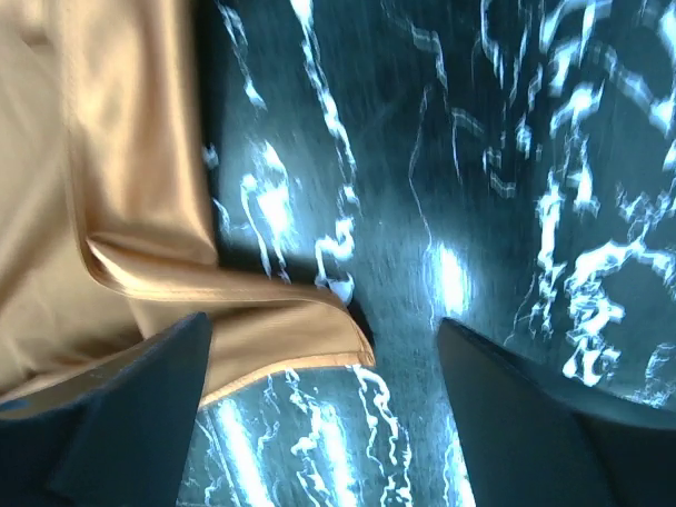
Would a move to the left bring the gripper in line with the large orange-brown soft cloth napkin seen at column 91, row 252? Yep
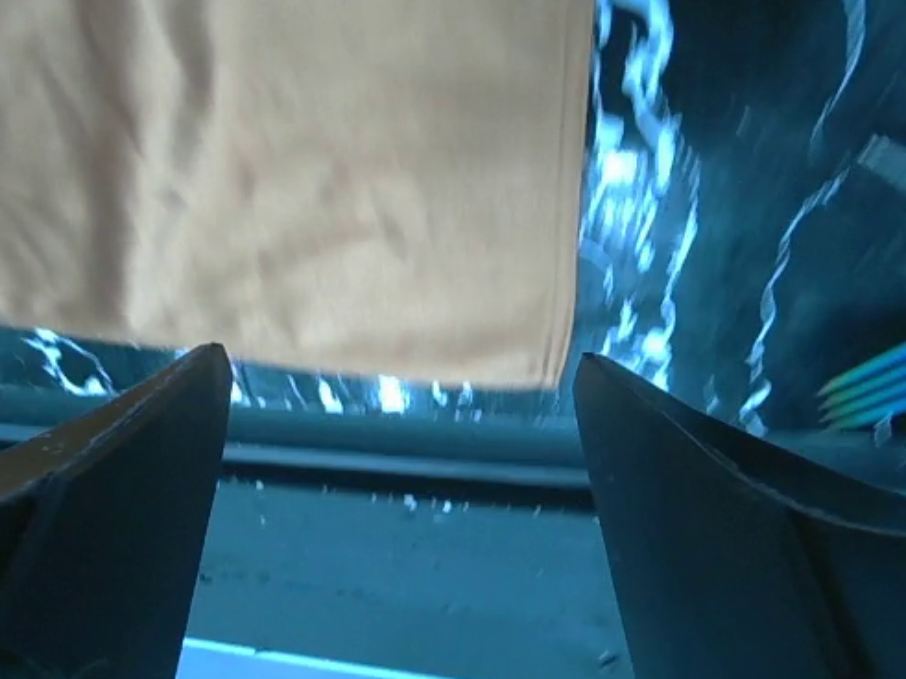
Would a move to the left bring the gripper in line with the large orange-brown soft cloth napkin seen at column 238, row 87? Yep
